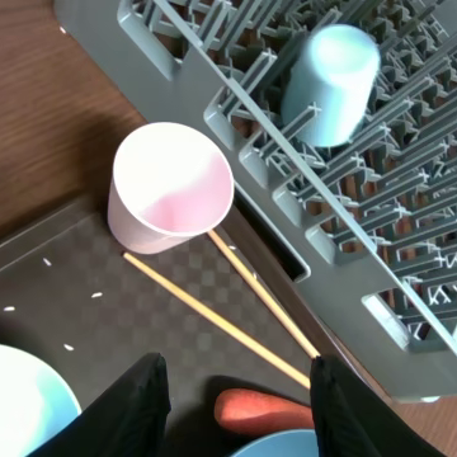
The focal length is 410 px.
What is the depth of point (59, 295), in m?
0.281
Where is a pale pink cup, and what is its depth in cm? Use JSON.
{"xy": [173, 182], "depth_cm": 30.5}
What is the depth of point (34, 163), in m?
0.304
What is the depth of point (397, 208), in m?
0.389
